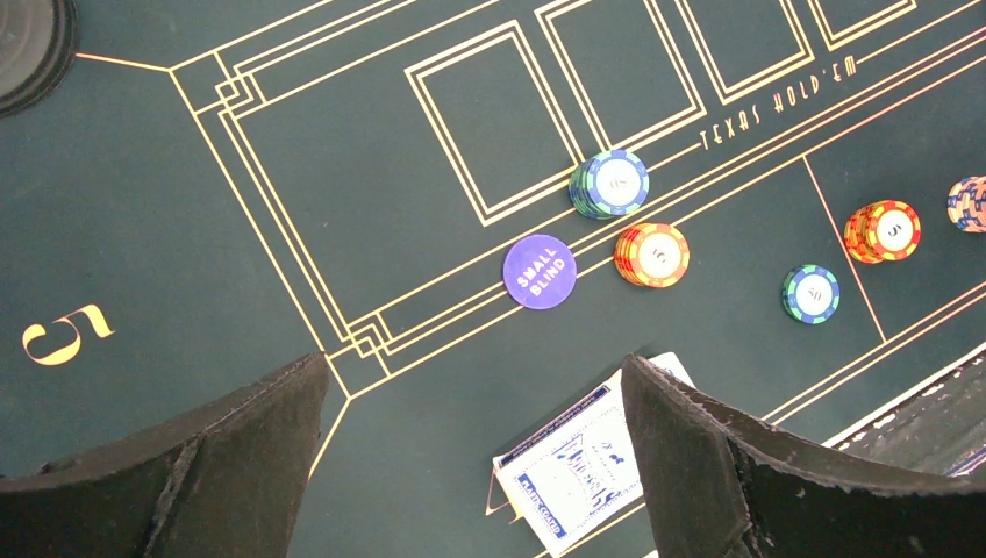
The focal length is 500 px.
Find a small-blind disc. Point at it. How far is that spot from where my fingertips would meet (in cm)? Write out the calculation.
Where the fingertips would meet: pixel (473, 365), depth ≈ 14.8 cm
Small-blind disc: pixel (538, 269), depth ≈ 31.6 cm
Ahead = object depth - fingertip depth = 31.6 - 14.8 = 16.8 cm
Right of the fingertips ≈ 3.2 cm
Down from the fingertips ≈ -3.3 cm
Distance = √(ahead² + right² + down²) = √(16.8² + 3.2² + (-3.3)²) = 17.4 cm
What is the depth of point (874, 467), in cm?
7.2
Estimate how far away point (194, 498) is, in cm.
8.1
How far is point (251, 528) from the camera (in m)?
0.100
